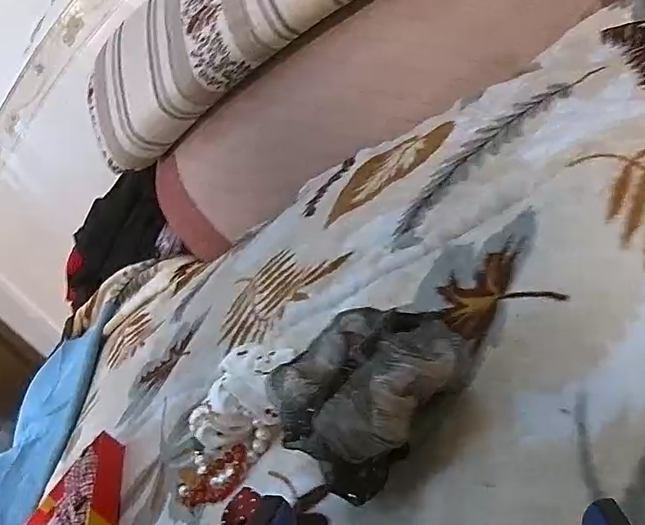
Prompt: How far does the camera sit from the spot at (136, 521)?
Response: 34.6 centimetres.

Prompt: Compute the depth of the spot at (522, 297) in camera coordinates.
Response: 23.9 centimetres.

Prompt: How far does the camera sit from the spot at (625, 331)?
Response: 17.7 centimetres.

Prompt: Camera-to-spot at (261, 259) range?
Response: 56.1 centimetres.

